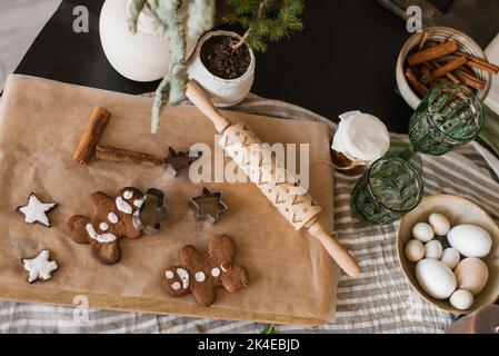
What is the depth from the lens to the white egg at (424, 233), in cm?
90.4
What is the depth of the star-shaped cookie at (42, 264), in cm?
76.5
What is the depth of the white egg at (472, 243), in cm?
89.2
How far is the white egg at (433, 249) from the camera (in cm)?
89.7
